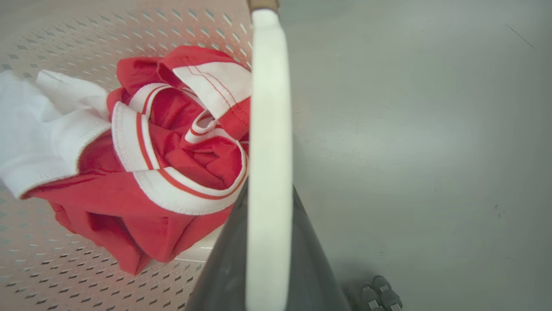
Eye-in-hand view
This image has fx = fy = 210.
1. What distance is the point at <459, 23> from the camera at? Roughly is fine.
About 28 cm.
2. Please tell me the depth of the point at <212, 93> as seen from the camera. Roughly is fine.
About 14 cm.
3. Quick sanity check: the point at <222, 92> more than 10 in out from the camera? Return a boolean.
False
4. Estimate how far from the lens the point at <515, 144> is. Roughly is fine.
About 27 cm.
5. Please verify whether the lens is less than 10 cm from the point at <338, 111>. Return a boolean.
False
